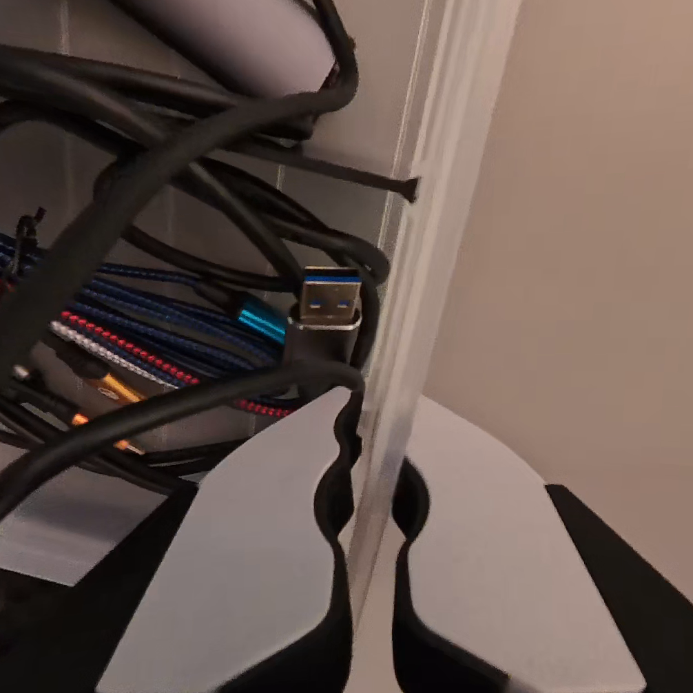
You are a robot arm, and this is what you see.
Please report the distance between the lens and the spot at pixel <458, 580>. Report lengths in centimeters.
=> 7.3 centimeters
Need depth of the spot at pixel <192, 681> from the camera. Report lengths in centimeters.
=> 6.1 centimeters
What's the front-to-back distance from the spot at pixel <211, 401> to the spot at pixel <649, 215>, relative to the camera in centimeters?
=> 5.5 centimeters
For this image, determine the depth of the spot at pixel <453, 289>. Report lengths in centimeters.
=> 18.3 centimeters
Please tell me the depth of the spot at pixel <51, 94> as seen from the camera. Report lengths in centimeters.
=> 11.9 centimeters
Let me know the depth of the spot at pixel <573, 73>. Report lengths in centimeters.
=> 16.1 centimeters
